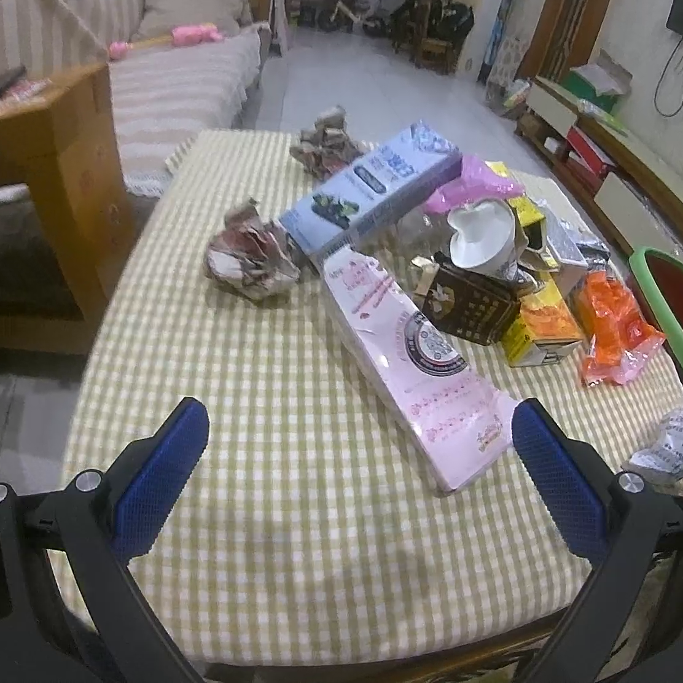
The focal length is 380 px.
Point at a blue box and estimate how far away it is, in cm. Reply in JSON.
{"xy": [372, 193], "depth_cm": 28.1}
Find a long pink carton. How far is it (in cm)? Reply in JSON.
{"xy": [454, 412], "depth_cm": 20.4}
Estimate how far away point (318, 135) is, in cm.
37.7
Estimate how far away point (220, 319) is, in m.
0.260
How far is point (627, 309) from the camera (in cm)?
29.3
